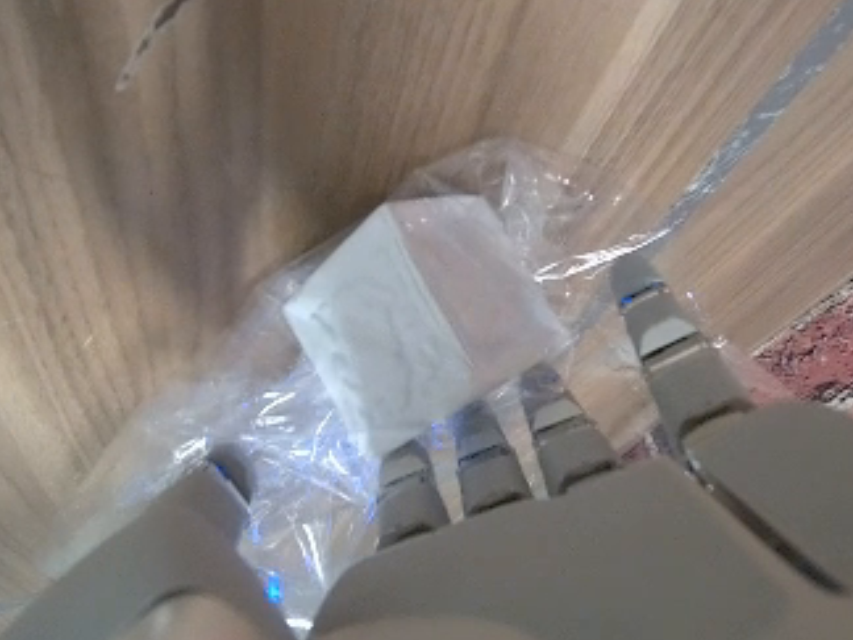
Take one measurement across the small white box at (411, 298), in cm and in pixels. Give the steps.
Real size ≈ 3.8 cm
Endpoints: (368, 216), (467, 402)
Apparent size = √((467 − 368)² + (402 − 216)²) = 211 px
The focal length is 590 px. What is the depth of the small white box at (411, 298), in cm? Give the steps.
Distance = focal length × real size / apparent size = 590 × 3.8 / 211 = 10.6 cm
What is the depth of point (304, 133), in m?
0.115
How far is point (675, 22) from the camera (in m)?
0.123
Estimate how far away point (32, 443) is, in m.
0.166
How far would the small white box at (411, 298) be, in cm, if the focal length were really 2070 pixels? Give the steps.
Distance = focal length × real size / apparent size = 2070 × 3.8 / 211 = 37.3 cm
